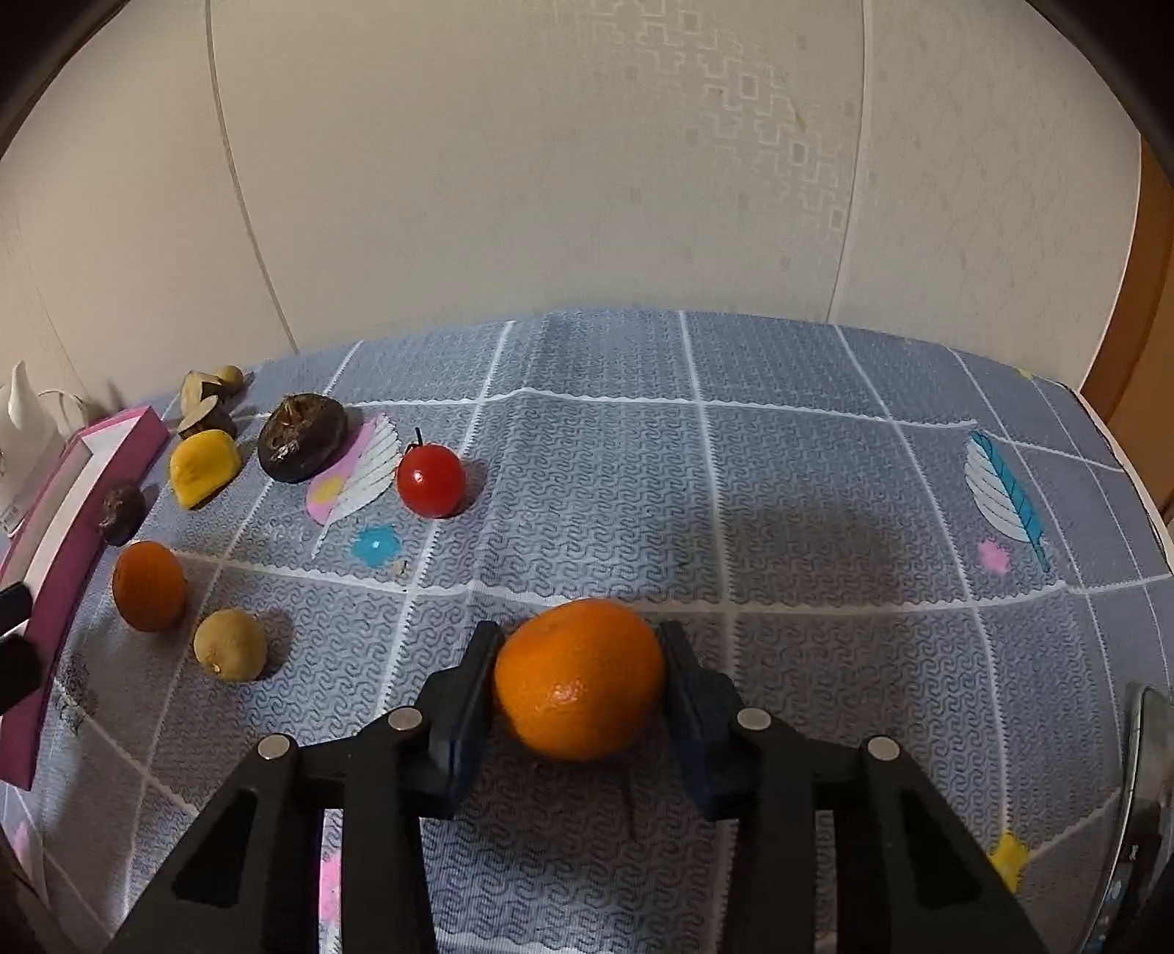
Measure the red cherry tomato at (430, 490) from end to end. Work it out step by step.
Physical span: about 2.7 cm
Opposite edges: (430, 444), (430, 518)
Apparent span = 518 - 444 = 74 px
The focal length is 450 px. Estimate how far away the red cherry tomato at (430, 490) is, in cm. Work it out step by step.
Distance from the camera = focal length * physical span / apparent span = 450 * 2.7 / 74 = 16.4 cm
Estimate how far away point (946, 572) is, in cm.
13.3
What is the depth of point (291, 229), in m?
0.213
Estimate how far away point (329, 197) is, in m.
0.201
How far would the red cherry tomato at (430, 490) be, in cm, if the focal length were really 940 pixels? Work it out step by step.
Distance from the camera = focal length * physical span / apparent span = 940 * 2.7 / 74 = 34.3 cm
